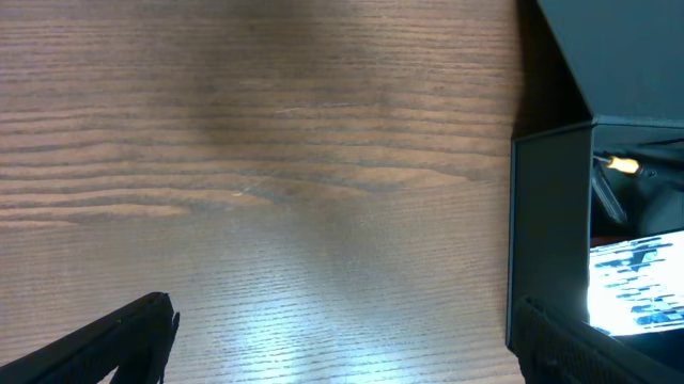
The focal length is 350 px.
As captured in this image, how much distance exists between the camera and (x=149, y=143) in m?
0.248

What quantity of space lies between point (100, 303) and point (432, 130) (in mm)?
278

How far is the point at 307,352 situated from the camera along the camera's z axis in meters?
0.266

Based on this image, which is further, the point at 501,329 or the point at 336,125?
the point at 501,329

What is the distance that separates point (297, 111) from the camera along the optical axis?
265 mm

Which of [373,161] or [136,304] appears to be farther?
[373,161]

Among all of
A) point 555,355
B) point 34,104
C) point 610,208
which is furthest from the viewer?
point 610,208

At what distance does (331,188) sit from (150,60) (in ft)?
0.529

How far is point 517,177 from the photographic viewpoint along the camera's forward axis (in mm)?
288

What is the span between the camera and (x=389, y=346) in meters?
0.277

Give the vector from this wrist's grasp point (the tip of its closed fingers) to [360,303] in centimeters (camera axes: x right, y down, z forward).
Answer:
(1.4, 5.4, 17.8)

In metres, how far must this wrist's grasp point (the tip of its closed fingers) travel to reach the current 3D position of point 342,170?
0.183

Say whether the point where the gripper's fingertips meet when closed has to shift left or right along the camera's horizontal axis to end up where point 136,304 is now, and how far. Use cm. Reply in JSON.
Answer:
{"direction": "left", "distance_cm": 4.9}

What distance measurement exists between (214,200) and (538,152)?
24.7cm

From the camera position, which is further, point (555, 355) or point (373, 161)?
point (373, 161)

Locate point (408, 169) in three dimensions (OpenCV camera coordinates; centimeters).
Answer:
(5.2, -1.9, 28.0)

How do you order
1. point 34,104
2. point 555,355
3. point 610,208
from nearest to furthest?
point 555,355 → point 34,104 → point 610,208

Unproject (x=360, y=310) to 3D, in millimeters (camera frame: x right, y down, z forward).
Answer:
(13, 94, 273)

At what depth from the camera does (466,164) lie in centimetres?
28.8

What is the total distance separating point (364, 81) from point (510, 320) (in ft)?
0.765

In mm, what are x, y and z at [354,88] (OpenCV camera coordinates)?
(8, -82, 272)

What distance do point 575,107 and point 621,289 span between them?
0.513 feet

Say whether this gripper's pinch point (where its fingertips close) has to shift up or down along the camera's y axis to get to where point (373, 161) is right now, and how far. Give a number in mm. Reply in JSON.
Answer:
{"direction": "up", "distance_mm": 58}

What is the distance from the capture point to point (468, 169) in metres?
0.288

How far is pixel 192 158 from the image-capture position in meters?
0.253

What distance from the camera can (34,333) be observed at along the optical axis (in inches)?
9.27

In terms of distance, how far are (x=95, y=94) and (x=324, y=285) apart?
21.5 centimetres
